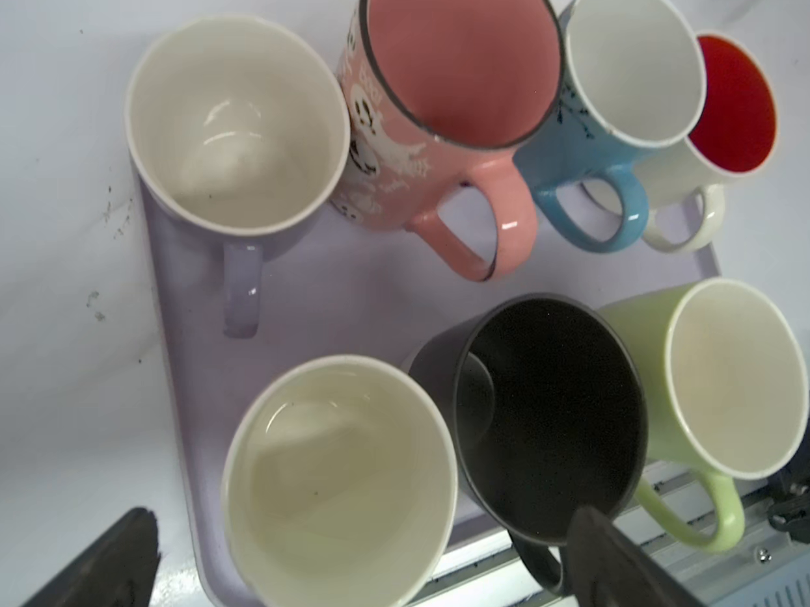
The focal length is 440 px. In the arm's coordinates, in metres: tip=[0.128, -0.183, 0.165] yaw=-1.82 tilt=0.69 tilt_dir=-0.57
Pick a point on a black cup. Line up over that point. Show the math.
Black cup: at (527, 377)
Where the gripper would land: (288, 440)
Gap right in the image ≈ 0.125 m
Gap up in the image ≈ 0.032 m
Image right, in the arm's axes = (cos(yaw), sin(yaw)) = (cos(-1.82), sin(-1.82)) = (-0.247, -0.969)
Image up, in the arm's axes = (-sin(yaw), cos(yaw)) = (0.969, -0.247)
Move = gap right × image right + gap up × image up = 0.125 × (-0.247, -0.969) + 0.032 × (0.969, -0.247) = (0.000, -0.129) m
New position = tip + move = (0.128, -0.183) + (0.000, -0.129) = (0.128, -0.312) m
Distance to move = √(0.000² + (-0.129)²) = 0.129 m
Lined up before moving (within 0.02 m)? 0.129 ≥ 0.02, so no
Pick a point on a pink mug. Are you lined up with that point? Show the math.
Pink mug: at (471, 9)
Where the gripper would land: (288, 440)
Gap right in the image ≈ 0.066 m
Gap up in the image ≈ 0.182 m
Image right, in the arm's axes = (cos(yaw), sin(yaw)) = (cos(-1.82), sin(-1.82)) = (-0.247, -0.969)
Image up, in the arm's axes = (-sin(yaw), cos(yaw)) = (0.969, -0.247)
Move = gap right × image right + gap up × image up = 0.066 × (-0.247, -0.969) + 0.182 × (0.969, -0.247) = (0.160, -0.109) m
New position = tip + move = (0.128, -0.183) + (0.160, -0.109) = (0.288, -0.292) m
Distance to move = √(0.160² + (-0.109)²) = 0.194 m
Lined up (within 0.02 m)? 0.194 ≥ 0.02, so no
